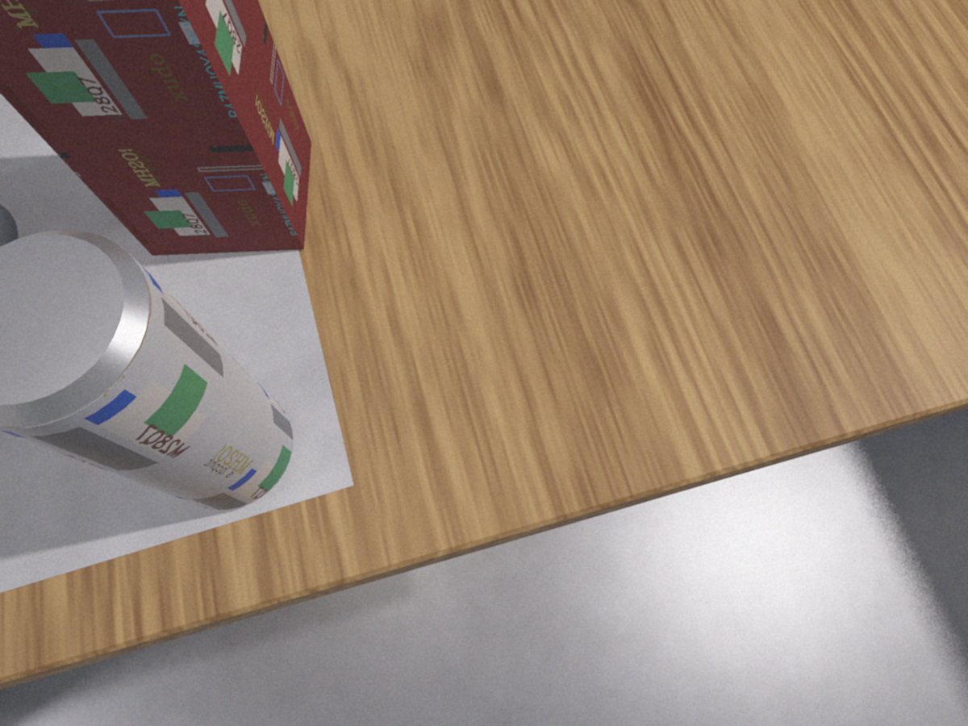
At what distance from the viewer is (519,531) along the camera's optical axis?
0.876ft

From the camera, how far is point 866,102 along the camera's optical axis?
0.347 metres

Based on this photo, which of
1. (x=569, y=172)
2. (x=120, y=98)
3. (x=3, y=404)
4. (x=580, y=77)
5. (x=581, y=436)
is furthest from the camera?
(x=580, y=77)

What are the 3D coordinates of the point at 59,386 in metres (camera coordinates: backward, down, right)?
(-0.147, 0.005, -0.097)

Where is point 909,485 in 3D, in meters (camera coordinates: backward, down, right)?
(-1.020, 0.194, 0.675)

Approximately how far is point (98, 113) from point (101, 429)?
0.129 m

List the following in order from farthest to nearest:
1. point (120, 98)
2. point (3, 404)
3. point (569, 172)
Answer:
point (569, 172) → point (120, 98) → point (3, 404)

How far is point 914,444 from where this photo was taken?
3.423 ft

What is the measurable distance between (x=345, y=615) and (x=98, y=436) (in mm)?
874

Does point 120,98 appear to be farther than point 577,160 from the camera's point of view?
No

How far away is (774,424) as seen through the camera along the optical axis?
0.924 ft

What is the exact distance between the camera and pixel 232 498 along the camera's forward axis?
9.88 inches

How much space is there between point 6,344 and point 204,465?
75mm

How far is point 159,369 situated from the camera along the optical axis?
16.5 cm

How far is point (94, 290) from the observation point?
15.6 cm

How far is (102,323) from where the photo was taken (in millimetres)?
153

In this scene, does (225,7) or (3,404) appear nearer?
(3,404)

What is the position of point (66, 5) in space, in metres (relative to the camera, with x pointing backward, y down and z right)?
(-0.186, -0.104, -0.121)

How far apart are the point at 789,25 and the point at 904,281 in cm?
16.8

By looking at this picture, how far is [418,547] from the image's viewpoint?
264mm

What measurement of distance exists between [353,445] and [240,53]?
15.9cm
